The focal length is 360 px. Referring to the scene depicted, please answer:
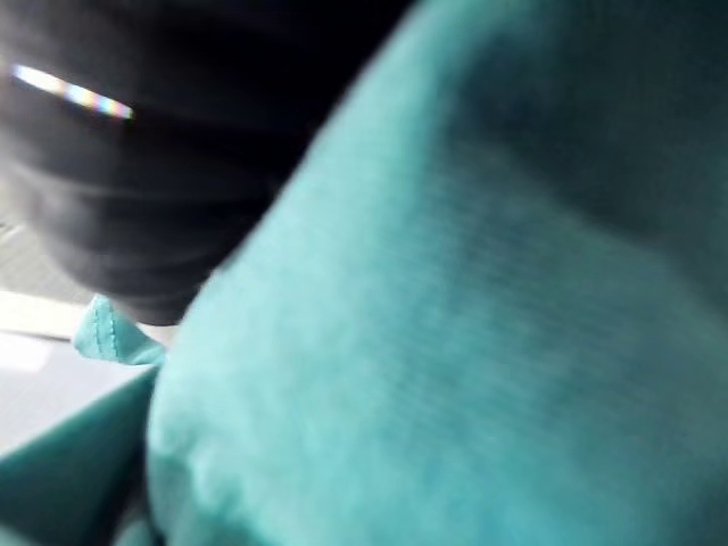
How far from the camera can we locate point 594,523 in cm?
4.0

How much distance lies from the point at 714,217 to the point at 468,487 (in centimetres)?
5.5

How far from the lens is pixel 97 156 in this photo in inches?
2.27

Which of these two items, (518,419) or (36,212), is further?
(36,212)

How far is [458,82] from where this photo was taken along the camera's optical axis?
44 mm

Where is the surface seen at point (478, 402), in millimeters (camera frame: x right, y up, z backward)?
(16, -14, -45)

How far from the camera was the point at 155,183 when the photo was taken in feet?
0.199

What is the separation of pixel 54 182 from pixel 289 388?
0.052 metres

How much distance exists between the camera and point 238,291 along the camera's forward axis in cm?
6.2

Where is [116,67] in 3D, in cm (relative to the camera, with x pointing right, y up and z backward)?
(-3.2, 3.1, -5.0)

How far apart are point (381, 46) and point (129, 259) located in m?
0.058

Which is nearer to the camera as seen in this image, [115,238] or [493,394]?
[493,394]

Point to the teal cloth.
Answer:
(478, 296)

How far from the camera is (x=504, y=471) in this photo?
4.4 cm

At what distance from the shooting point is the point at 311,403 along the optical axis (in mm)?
51

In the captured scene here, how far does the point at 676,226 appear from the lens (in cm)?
5.5

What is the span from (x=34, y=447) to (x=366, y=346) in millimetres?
47
